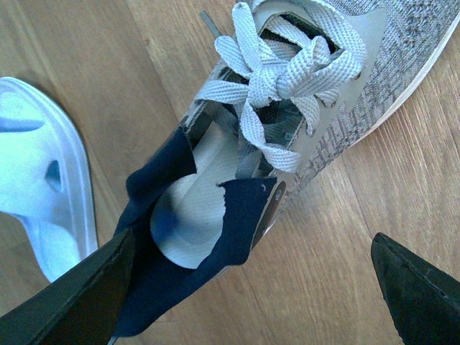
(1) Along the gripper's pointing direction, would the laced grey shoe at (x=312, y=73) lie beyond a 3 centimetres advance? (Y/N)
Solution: N
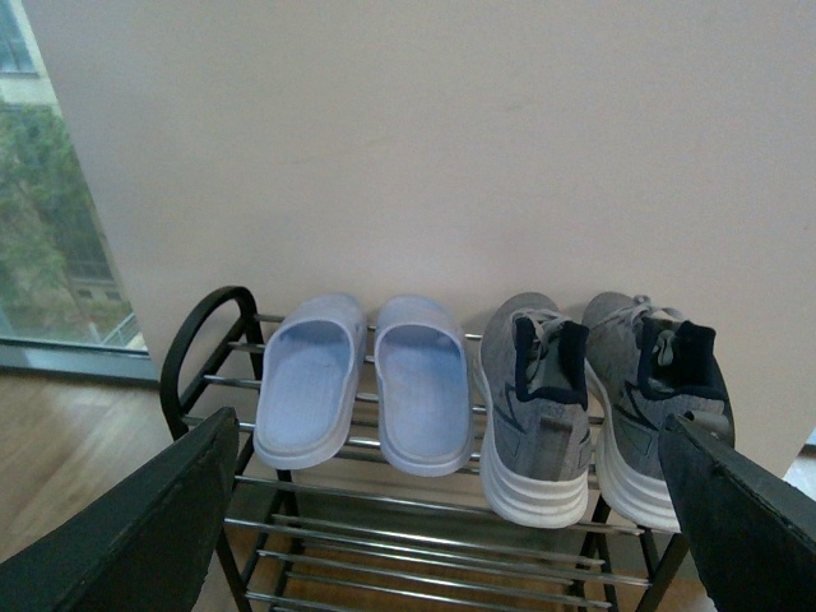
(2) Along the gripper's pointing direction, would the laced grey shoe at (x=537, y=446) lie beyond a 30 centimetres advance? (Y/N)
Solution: N
